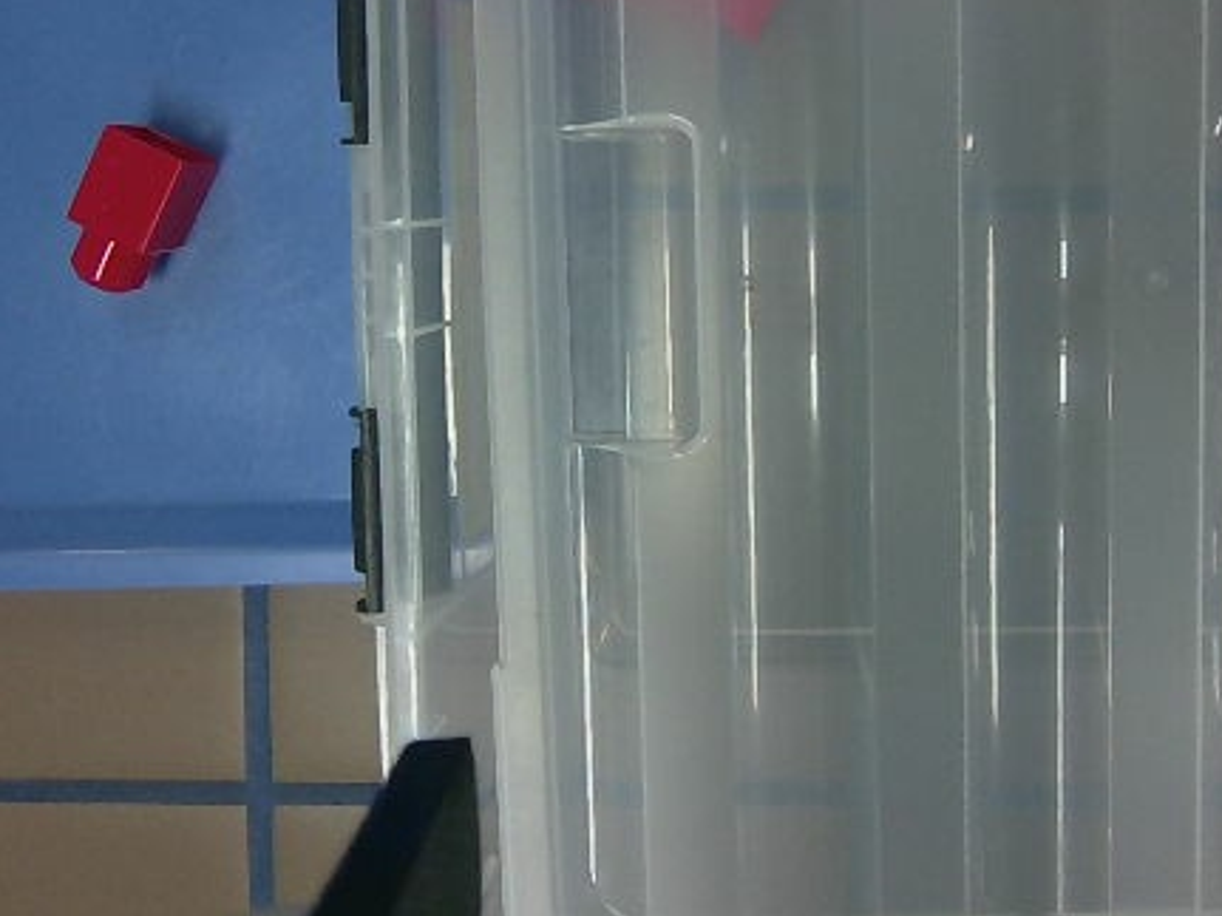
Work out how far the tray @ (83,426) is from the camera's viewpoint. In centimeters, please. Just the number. 49.6
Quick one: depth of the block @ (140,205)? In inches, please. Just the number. 18.2
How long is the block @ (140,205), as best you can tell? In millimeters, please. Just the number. 60
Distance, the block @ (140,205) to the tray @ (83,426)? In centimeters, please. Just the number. 9.5
